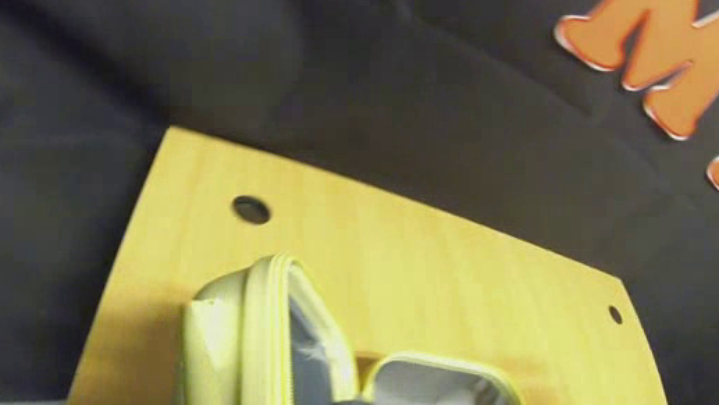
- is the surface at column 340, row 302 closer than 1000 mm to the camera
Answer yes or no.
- yes
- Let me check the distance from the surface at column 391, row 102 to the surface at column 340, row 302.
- 332 mm
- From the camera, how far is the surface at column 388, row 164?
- 746 mm
